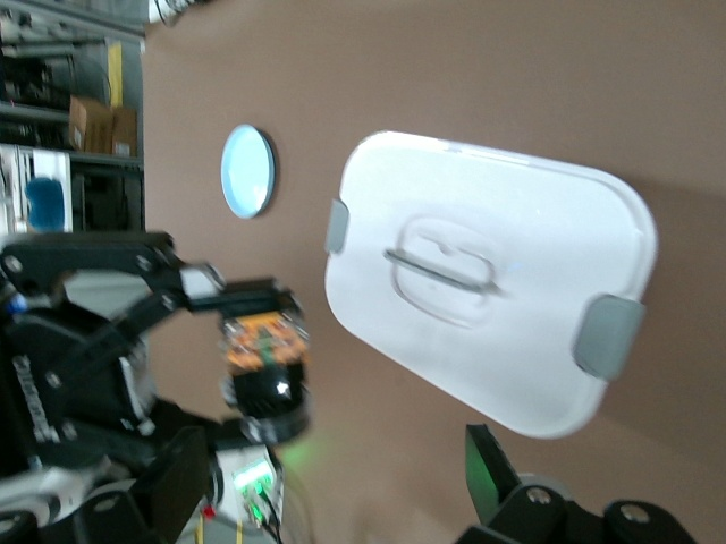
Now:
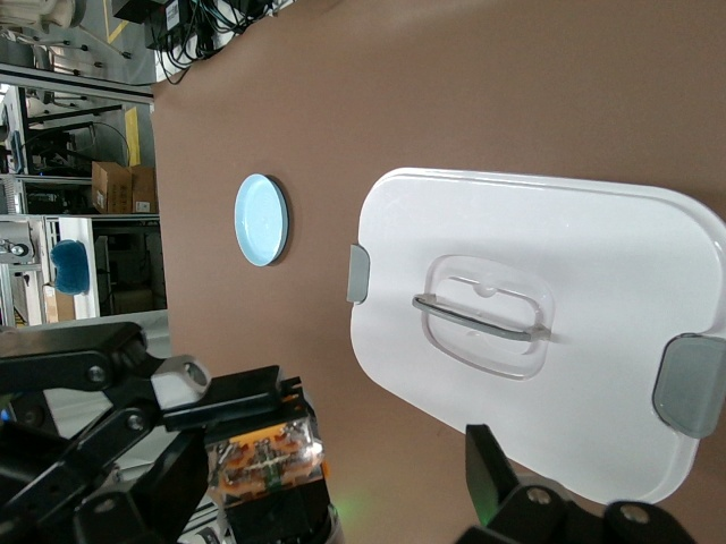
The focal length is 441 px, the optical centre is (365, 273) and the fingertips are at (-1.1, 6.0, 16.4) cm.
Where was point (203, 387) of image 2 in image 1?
[221, 286]
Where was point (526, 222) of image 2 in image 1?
[489, 191]
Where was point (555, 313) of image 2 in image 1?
[504, 272]
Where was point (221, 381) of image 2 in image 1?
[233, 285]
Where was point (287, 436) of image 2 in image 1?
[281, 325]
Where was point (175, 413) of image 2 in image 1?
[199, 302]
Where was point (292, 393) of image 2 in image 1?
[285, 296]
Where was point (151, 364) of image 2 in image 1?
[178, 264]
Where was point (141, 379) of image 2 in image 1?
[173, 273]
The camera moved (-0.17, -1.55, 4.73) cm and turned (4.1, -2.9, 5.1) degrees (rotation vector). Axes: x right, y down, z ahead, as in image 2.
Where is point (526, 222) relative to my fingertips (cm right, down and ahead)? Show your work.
Match in image 1: (489, 191)
Lens distortion: small
Without the rotation = (489, 191) rotated by (-4.1, 2.9, -5.1) degrees = (505, 211)
Shift in x = 505 - 526 = -21 px
Pixels from centre = 505 - 365 = 140 px
Depth = (focal length · move right - pixels from centre · move ahead) / shift = (441 · (-0.17) - 140 · 4.73) / (-21) = (-74.97 - 662.2) / (-21) = -737.17 / (-21) = 35.1 cm
Right of the camera = (x - centre x) · depth / focal length = (526 - 365) · 35.1 / 441 = 12.8 cm
Down from the camera = (y - centre y) · depth / focal length = (222 - 273) · 35.1 / 441 = -4.1 cm
Offset = (right, down, depth) - fingertips = (12.8, -4.1, 35.1) - (-1.1, 6.0, 16.4) = (13.9, -10.1, 18.7) cm
Between the fingers? no
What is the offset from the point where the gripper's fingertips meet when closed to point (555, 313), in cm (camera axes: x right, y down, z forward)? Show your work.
Match in image 1: (504, 272)
Lens distortion: small
Without the rotation = (504, 272) rotated by (-4.1, 2.9, -5.1) degrees = (530, 290)
Shift in x = 530 - 555 = -25 px
Pixels from centre = 530 - 365 = 165 px
Depth = (focal length · move right - pixels from centre · move ahead) / shift = (441 · (-0.17) - 165 · 4.73) / (-25) = (-74.97 - 780.45) / (-25) = -855.42 / (-25) = 34.2 cm
Right of the camera = (x - centre x) · depth / focal length = (555 - 365) · 34.2 / 441 = 14.7 cm
Down from the camera = (y - centre y) · depth / focal length = (313 - 273) · 34.2 / 441 = 3.1 cm
Offset = (right, down, depth) - fingertips = (14.7, 3.1, 34.2) - (-1.1, 6.0, 16.4) = (15.8, -2.9, 17.8) cm
Between the fingers? no
